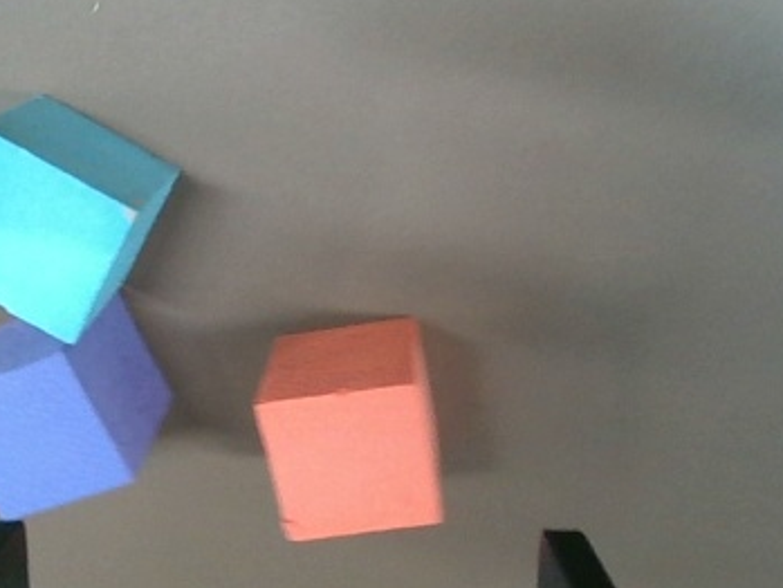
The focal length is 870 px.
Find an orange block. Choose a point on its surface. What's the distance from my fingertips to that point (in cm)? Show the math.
Where the fingertips would meet: pixel (284, 574), depth: about 16.4 cm
Orange block: pixel (344, 398), depth: about 31.5 cm
Ahead = object depth - fingertip depth = 31.5 - 16.4 = 15.1 cm
Right of the fingertips: about 1.2 cm
Down from the fingertips: about -0.7 cm
Total distance = sqrt(ahead^2 + right^2 + down^2) = sqrt(15.1^2 + 1.2^2 + (-0.7)^2) = 15.2 cm
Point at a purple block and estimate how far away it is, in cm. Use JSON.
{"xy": [54, 420], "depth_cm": 32.3}
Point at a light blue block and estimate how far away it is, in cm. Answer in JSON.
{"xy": [54, 200], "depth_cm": 29.7}
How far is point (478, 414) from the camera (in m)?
0.379
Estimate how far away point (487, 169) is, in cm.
34.2
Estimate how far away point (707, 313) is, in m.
0.356
